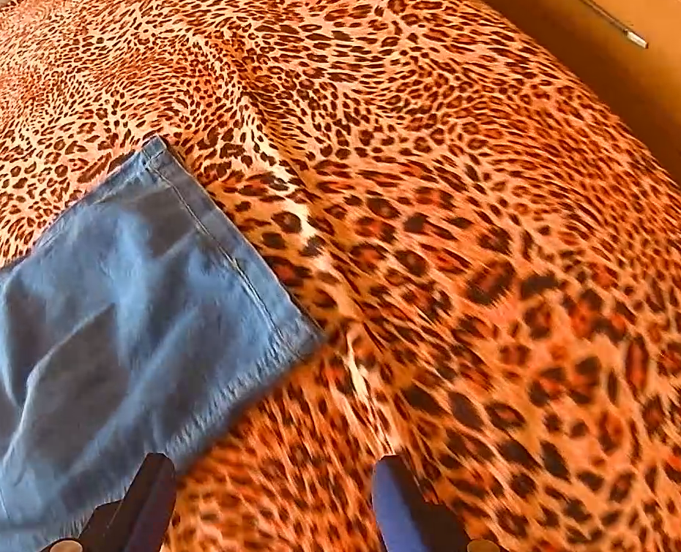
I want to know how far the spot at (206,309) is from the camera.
about 23.2 cm
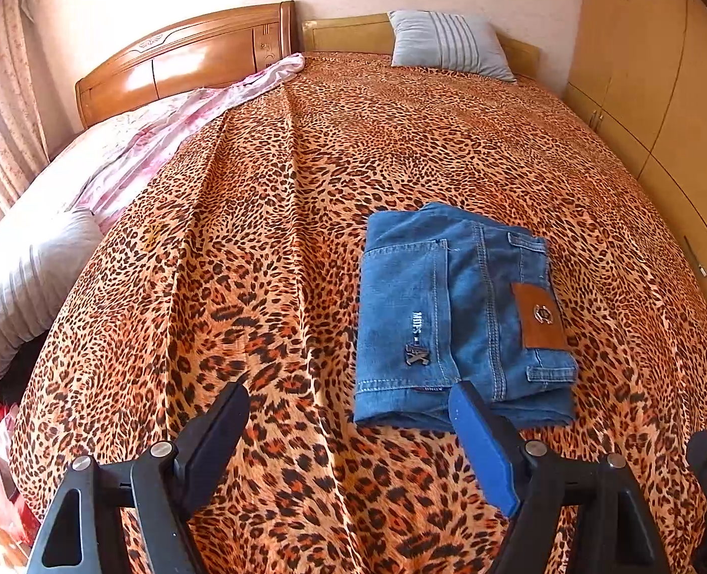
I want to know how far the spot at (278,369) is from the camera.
about 28.2 cm
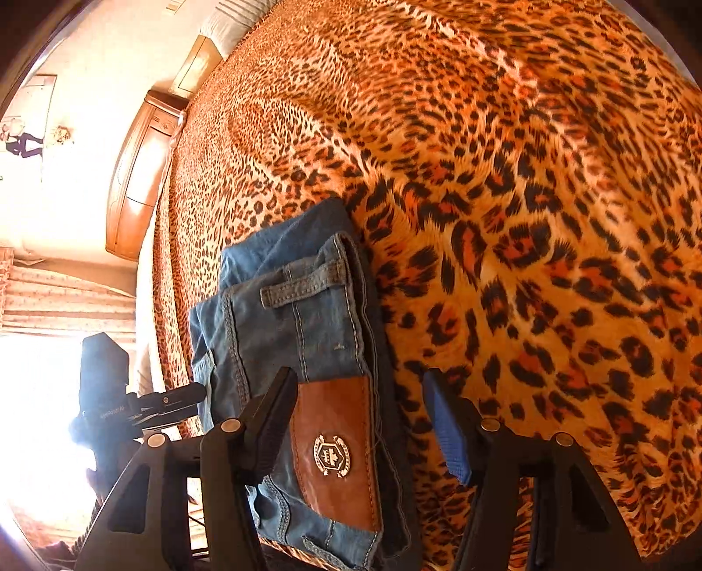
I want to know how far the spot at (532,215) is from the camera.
about 9.3 cm
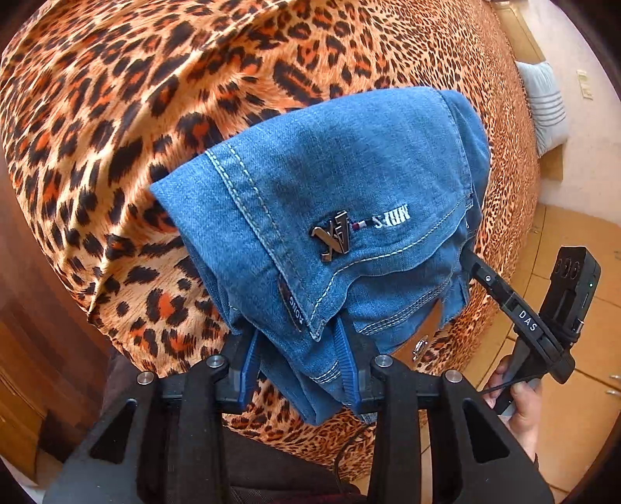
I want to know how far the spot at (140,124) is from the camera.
about 8.0 cm
